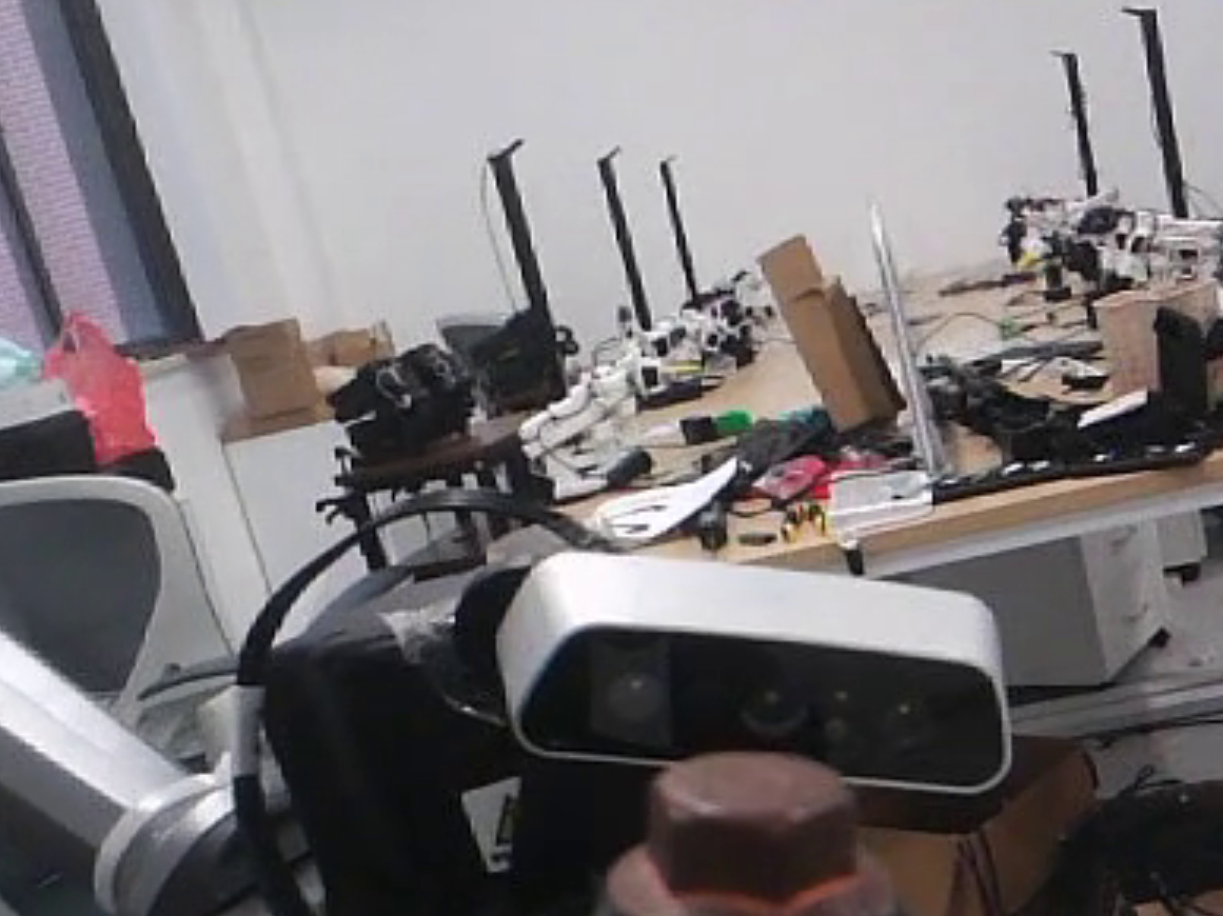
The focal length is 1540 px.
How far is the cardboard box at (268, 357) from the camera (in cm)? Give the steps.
True size ≈ 25.9 cm
Edge pixels: (258, 328), (286, 411)
Size in the image = √((286 - 258)² + (411 - 328)²) = 88 px
Depth = focal length × true size / size in the image = 1540 × 25.9 / 88 = 453.2 cm
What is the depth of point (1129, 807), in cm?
212.5
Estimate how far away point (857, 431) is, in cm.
221.1
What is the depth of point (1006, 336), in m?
3.022
